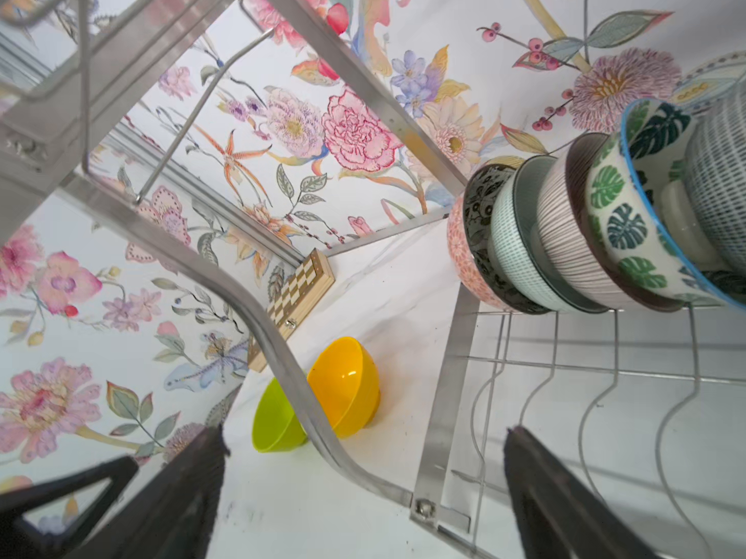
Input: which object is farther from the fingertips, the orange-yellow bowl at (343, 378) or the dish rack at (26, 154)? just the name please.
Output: The orange-yellow bowl.
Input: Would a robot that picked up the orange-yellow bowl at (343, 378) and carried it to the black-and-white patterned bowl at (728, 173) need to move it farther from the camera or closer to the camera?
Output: Closer.
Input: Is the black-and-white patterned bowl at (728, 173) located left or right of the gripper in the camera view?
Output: Right.
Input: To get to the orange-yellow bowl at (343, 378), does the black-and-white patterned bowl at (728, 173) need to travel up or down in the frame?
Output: Down.
